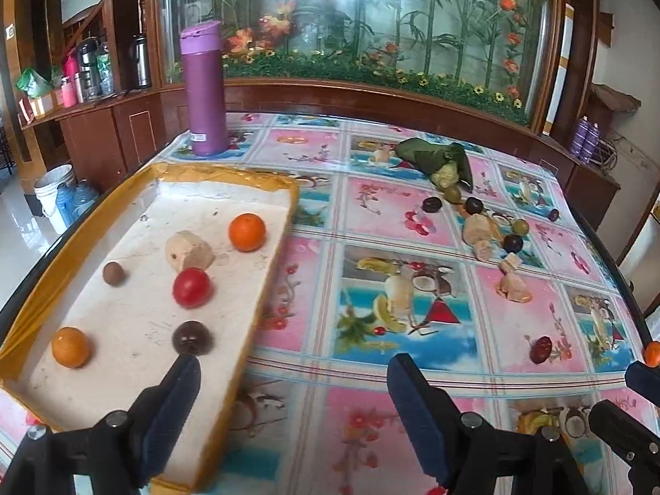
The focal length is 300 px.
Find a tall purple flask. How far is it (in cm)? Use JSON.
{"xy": [200, 43], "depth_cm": 31.7}
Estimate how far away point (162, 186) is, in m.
0.332
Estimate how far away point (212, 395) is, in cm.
18.5
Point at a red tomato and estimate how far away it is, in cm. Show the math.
Pixel: (192, 290)
Edges: (181, 272), (202, 304)
Size in pixels = sqrt((202 - 181)^2 + (304 - 272)^2) = 38 px
True size ≈ 3.0 cm
Distance from the camera = focal length * true size / size in pixels = 300 * 3.0 / 38 = 23.7 cm
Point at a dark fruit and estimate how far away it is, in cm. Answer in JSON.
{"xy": [192, 338], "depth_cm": 19.4}
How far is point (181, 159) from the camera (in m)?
0.437
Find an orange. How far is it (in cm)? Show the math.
Pixel: (246, 230)
Edges: (247, 213), (247, 252)
Size in pixels = 252 - 213 = 39 px
True size ≈ 3.5 cm
Distance from the camera = focal length * true size / size in pixels = 300 * 3.5 / 39 = 26.9 cm
